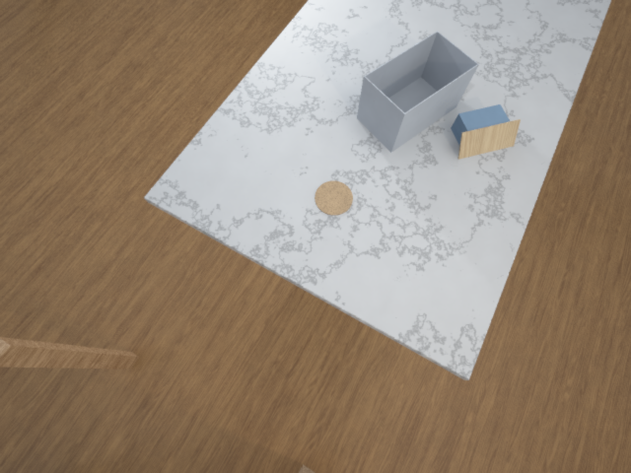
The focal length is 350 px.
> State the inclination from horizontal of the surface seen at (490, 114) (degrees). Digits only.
0
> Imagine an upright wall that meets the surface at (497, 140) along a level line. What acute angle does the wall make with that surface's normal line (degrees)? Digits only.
61
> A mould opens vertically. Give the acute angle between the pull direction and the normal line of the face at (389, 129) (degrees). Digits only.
90
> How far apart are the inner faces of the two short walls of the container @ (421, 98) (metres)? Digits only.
0.257
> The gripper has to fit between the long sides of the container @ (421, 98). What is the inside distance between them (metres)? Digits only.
0.147
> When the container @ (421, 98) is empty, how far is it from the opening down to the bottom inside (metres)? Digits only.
0.156
